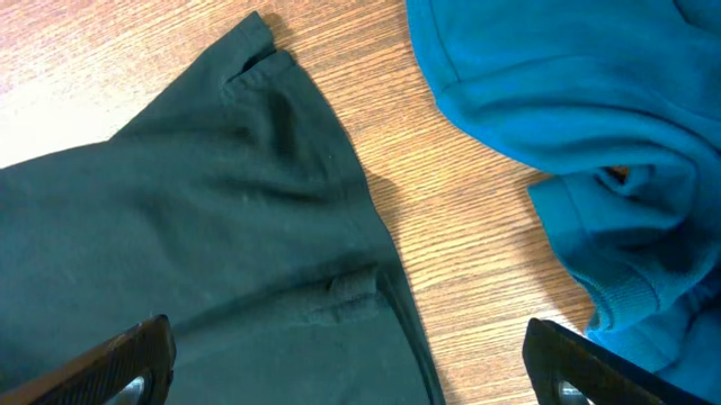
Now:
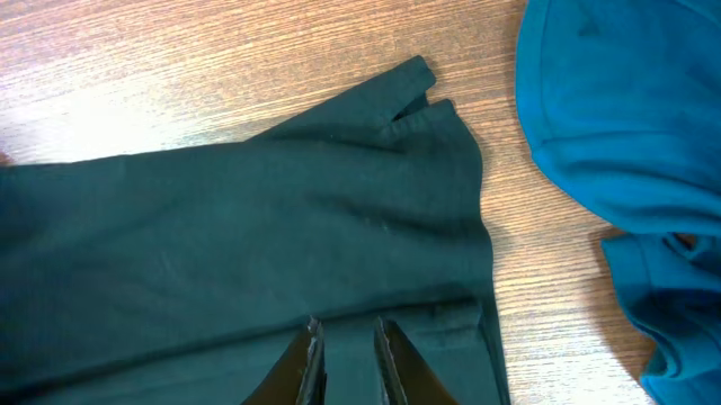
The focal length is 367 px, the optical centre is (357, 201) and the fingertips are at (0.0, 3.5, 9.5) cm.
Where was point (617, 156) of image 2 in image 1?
[532, 90]
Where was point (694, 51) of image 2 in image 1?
out of view
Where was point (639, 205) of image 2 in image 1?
[560, 141]
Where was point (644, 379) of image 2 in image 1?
[590, 334]
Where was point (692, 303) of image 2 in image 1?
[629, 243]
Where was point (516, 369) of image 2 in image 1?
[454, 340]
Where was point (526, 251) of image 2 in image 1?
[448, 211]
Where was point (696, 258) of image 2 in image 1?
[632, 192]
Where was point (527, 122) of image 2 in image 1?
[427, 67]
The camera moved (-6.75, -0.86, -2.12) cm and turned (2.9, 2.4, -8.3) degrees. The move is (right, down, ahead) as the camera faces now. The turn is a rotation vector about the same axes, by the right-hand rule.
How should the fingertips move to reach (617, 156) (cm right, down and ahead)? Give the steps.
In image 1: (532, 90)
Lens distortion: small
With the camera's turn undone = (532, 90) rotated by (-2.9, -2.4, 8.3) degrees = (524, 136)
Shift in x = 524 − 617 = -93 px
Pixels from centre = 524 − 357 = 167 px
Depth = (focal length × move right − pixels from centre × move ahead) / shift = (367 × (-6.75) − 167 × (-2.12)) / (-93) = (-2477.25 − (-354.04)) / (-93) = -2123.21 / (-93) = 22.8 cm
Right of the camera ≈ 16.4 cm
Down from the camera ≈ -2.8 cm
From the fingertips = (right, down, depth) − fingertips = (16.4, -2.8, 22.8) − (0.0, 3.5, 9.5) = (16.4, -6.3, 13.3) cm
Would closing now pinch that exact spot? no
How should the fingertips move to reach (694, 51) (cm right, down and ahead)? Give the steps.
In image 1: out of view, so can't triangulate
Depth ≈ 21.4 cm
Right of the camera ≈ 19.9 cm
Down from the camera ≈ -8.9 cm
From the fingertips = (right, down, depth) − fingertips = (19.9, -8.9, 21.4) − (0.0, 3.5, 9.5) = (19.9, -12.4, 11.9) cm
Would closing now pinch that exact spot? no
